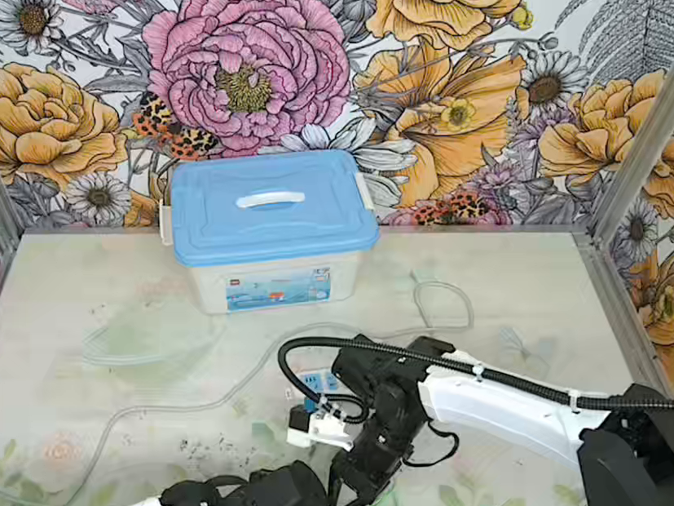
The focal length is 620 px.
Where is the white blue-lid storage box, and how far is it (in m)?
(253, 231), 0.999 m
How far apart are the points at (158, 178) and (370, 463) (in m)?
0.709
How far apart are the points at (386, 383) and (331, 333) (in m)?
0.425
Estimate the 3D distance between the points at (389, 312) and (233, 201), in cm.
34.4
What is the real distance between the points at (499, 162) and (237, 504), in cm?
84.4
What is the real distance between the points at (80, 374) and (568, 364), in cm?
81.7
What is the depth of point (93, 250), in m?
1.217
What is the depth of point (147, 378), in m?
1.029
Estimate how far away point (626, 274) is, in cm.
121.7
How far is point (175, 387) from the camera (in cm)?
101.5
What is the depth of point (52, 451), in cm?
94.0
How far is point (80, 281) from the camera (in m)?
1.167
